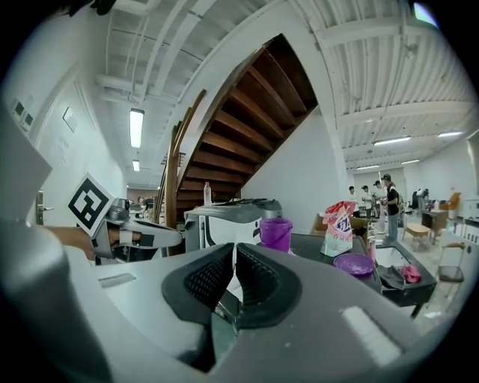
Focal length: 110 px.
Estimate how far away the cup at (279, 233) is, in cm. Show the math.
True size ~ 14.4 cm
Edges: (260, 232), (291, 235)
Size in pixels = sqrt((291 - 260)**2 + (235 - 232)**2) = 31 px
Depth = focal length * true size / size in pixels = 110 * 14.4 / 31 = 51.1 cm
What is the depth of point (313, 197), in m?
1.424
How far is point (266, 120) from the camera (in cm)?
127.5
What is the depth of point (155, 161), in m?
3.080
